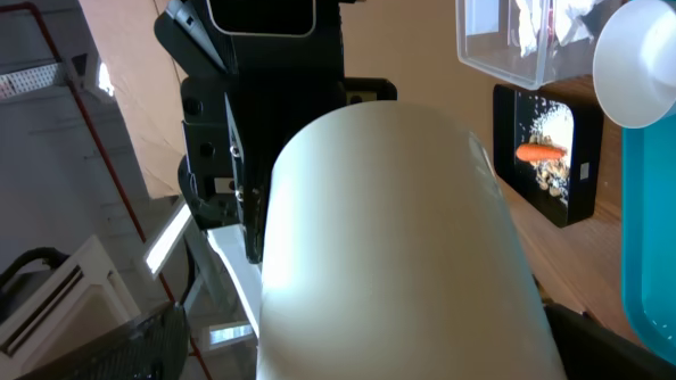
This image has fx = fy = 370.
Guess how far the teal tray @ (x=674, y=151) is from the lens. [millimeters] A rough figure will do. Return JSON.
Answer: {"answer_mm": 375}
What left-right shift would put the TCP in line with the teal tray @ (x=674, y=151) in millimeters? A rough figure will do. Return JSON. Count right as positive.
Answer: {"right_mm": 318}
